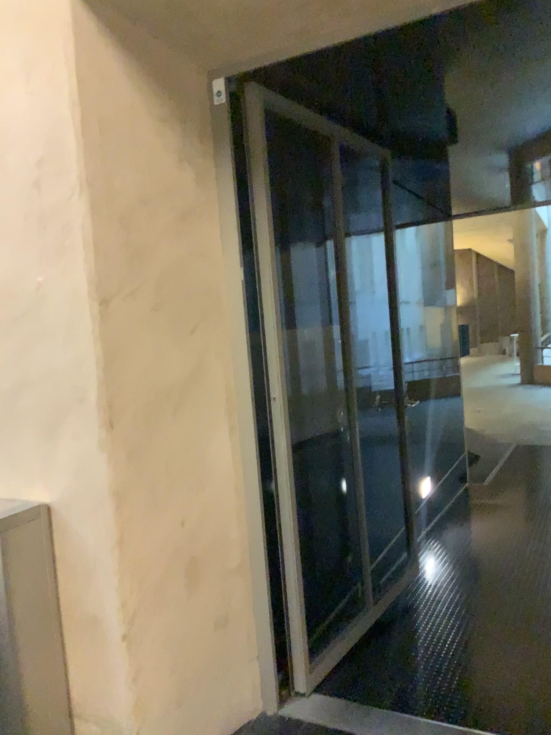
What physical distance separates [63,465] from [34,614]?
1.68 feet

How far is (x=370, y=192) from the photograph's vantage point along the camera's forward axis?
3453 mm

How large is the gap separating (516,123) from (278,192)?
1300 millimetres

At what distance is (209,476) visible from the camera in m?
2.31

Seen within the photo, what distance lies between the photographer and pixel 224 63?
227cm

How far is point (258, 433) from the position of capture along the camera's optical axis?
2.45 m

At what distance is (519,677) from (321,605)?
0.90 meters

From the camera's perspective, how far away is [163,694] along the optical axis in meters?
2.10

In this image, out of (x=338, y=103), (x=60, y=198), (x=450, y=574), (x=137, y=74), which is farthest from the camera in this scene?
(x=450, y=574)

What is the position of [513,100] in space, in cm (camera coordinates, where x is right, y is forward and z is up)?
(113, 288, 122)

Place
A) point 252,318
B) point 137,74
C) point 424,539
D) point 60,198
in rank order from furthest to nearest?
point 424,539, point 252,318, point 137,74, point 60,198

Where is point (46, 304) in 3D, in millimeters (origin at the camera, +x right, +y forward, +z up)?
(-756, 2016, 182)

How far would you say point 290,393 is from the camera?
253 centimetres

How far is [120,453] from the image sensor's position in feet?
6.64

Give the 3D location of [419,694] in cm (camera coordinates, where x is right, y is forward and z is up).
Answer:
(60, 253, -139)

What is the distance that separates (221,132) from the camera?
2.37 metres

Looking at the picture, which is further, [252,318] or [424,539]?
[424,539]

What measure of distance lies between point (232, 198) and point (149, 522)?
1.25 m

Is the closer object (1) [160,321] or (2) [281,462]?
(1) [160,321]

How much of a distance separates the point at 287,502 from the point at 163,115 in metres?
1.55

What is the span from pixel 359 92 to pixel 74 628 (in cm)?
281

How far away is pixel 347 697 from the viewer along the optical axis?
254 cm

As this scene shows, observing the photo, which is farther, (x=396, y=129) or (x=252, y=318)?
(x=396, y=129)
